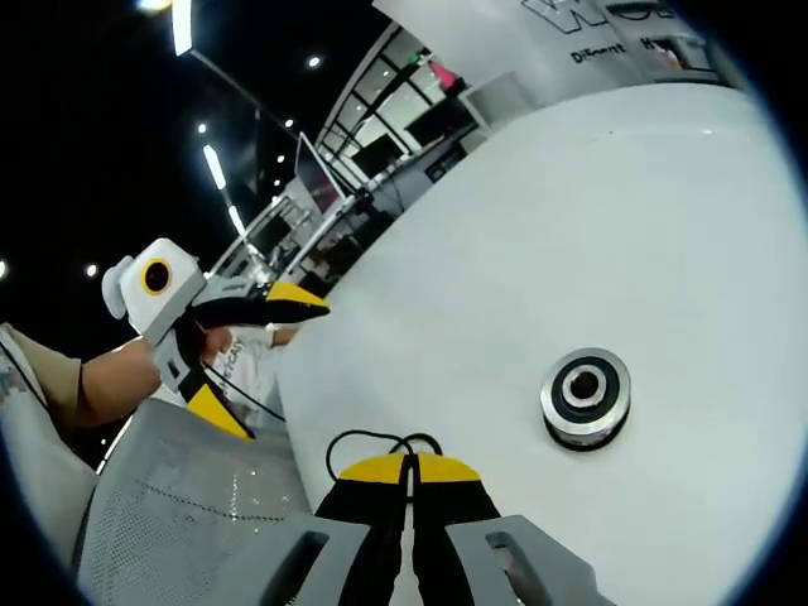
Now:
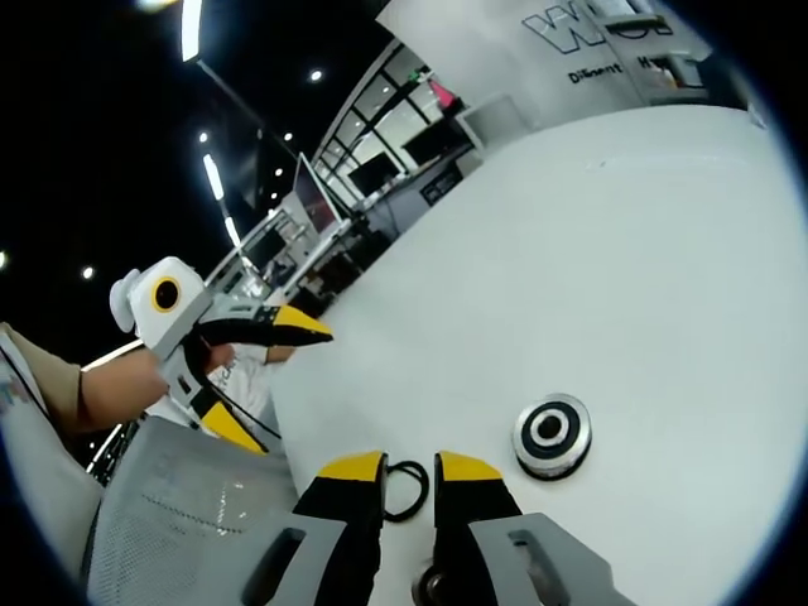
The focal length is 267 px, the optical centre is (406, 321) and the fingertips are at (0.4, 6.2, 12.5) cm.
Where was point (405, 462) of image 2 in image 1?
[414, 435]
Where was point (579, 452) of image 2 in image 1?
[619, 414]
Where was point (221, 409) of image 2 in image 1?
[207, 392]
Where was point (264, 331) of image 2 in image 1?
[258, 308]
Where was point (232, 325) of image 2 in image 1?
[226, 304]
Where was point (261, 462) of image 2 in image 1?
[264, 446]
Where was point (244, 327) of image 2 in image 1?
[237, 306]
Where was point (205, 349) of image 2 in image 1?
[199, 332]
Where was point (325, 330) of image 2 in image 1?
[320, 302]
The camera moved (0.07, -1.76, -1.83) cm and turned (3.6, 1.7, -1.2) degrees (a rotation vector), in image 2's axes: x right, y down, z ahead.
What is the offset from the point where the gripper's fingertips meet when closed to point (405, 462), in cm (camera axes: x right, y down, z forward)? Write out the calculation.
In image 1: (414, 435)
Lens distortion: small
Without the rotation = (414, 435) rotated by (-3.6, -1.7, 1.2) degrees = (404, 455)
Shift in y = 455 - 462 = -7 px, too small to triangulate
Depth ≈ 17.2 cm
Right of the camera ≈ -0.1 cm
Down from the camera ≈ 10.1 cm
Offset = (right, down, depth) - fingertips = (-0.1, 10.1, 17.2) - (0.4, 6.2, 12.5) = (-0.5, 3.9, 4.7) cm
Between the fingers? no
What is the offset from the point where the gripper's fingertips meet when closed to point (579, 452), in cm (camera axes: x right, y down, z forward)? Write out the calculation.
In image 1: (619, 414)
Lens distortion: too large to triangulate
Depth ≈ 9.5 cm
Right of the camera ≈ 8.1 cm
Down from the camera ≈ 6.2 cm
Offset = (right, down, depth) - fingertips = (8.1, 6.2, 9.5) - (0.4, 6.2, 12.5) = (7.7, 0.0, -3.0) cm
Between the fingers? no
